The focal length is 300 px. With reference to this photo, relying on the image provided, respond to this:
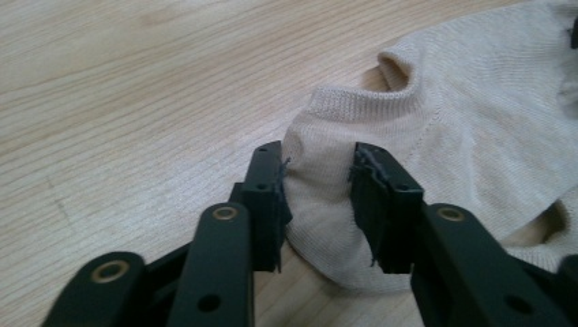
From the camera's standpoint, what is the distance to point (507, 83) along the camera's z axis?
12.3 cm

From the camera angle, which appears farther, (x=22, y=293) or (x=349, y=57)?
(x=349, y=57)

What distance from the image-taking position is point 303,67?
127 millimetres

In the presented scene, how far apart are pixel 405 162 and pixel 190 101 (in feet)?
0.276

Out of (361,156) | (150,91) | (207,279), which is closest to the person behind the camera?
(207,279)

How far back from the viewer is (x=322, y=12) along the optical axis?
0.136 m

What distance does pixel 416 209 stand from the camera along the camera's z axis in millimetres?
70

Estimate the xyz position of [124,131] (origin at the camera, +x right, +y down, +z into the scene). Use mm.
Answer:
(-61, -12, 110)

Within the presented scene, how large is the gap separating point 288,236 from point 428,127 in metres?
0.063

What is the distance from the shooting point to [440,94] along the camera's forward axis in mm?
112

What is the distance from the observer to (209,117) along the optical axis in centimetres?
11.5

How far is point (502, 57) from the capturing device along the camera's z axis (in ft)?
0.411

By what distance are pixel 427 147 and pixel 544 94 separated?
0.221 ft

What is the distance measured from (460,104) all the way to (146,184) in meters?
0.121

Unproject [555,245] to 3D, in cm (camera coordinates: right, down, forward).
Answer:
(9.0, 2.8, 9.9)

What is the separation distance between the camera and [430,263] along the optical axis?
65 mm

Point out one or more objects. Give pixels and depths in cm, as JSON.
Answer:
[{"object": "sock", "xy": [435, 130], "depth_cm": 10.5}]

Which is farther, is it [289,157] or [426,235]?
[289,157]
